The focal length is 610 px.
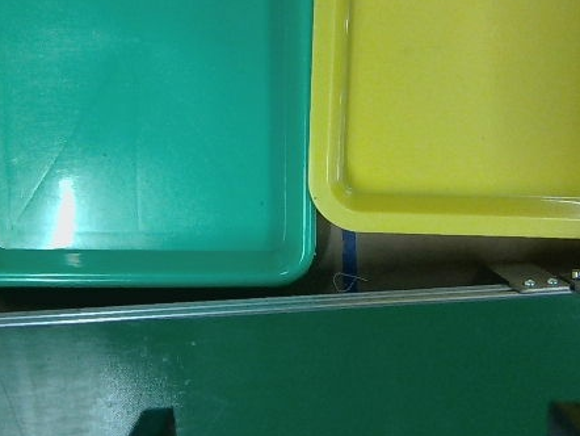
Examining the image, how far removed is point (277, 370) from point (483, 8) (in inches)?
11.03

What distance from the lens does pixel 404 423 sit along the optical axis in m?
0.392

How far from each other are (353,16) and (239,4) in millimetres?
78

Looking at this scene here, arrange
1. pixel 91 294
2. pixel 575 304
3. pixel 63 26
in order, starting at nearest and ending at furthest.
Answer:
pixel 575 304
pixel 63 26
pixel 91 294

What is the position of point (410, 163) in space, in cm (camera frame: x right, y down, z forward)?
(8.6, -3.9, 43.3)

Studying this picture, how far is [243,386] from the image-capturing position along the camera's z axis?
38.8 cm

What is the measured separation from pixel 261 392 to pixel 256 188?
5.50 inches

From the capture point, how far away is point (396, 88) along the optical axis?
423 millimetres

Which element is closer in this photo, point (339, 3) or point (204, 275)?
point (339, 3)

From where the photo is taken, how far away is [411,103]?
42.5 cm

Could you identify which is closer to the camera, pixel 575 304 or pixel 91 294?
pixel 575 304

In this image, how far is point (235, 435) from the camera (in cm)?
39.3

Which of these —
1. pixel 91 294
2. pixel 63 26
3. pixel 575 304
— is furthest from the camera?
pixel 91 294

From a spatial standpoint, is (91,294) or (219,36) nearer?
(219,36)

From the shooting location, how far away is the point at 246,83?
1.389 ft

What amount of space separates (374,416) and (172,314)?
0.144 m

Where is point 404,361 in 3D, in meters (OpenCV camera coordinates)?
(0.072, 0.091, 0.385)

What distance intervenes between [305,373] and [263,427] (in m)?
0.045

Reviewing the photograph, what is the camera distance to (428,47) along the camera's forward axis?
0.418 metres

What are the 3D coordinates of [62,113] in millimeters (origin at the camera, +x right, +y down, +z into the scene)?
(-158, -73, 428)

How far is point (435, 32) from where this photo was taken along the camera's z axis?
416mm

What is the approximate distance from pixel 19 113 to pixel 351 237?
249 millimetres

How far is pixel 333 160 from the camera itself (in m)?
0.411
